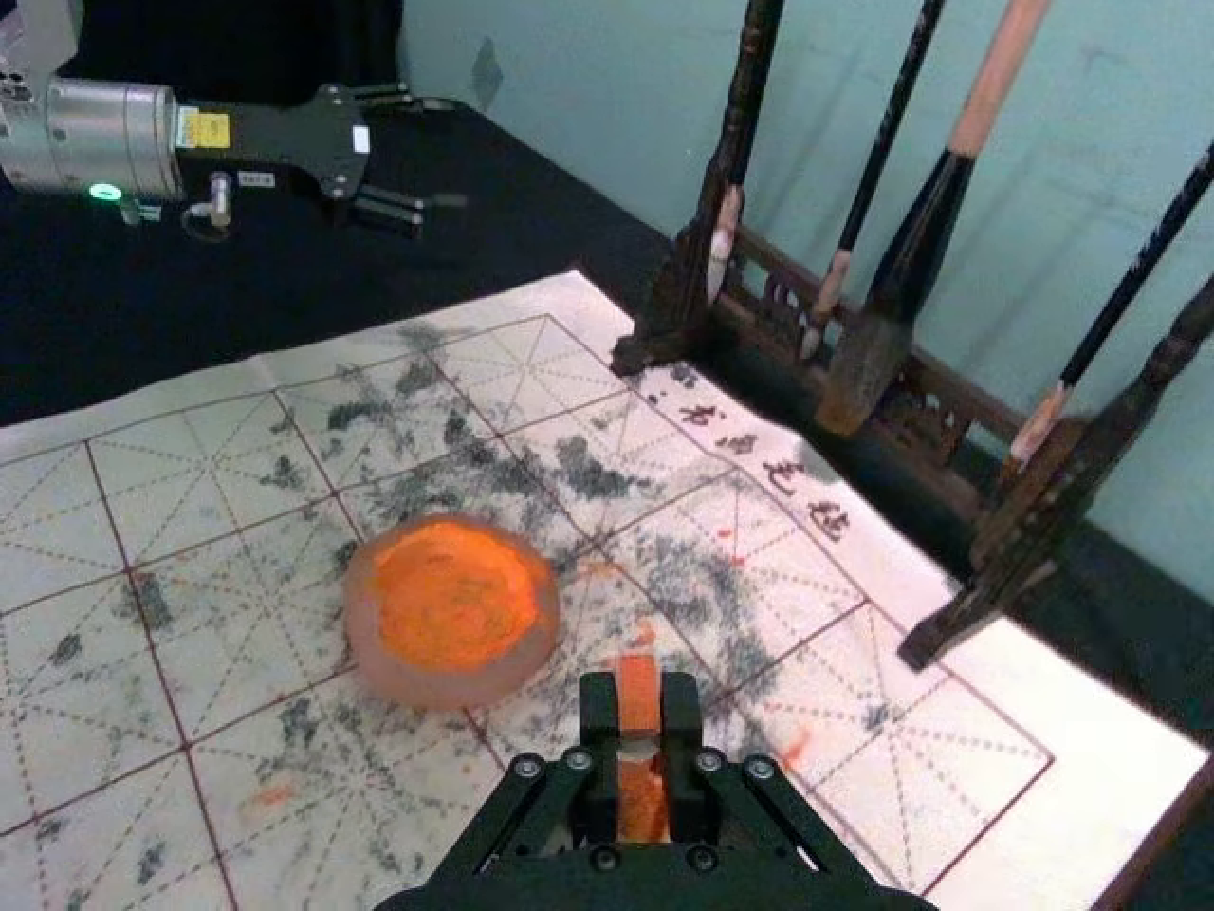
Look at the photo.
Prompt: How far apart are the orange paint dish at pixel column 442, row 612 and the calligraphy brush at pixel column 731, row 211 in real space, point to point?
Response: Approx. 26.3 centimeters.

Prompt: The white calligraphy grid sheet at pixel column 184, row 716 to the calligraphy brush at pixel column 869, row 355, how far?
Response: Approx. 32.9 centimeters.

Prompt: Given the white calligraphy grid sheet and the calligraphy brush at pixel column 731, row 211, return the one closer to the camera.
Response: The white calligraphy grid sheet.

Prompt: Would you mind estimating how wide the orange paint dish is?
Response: Approx. 9.1 centimeters.

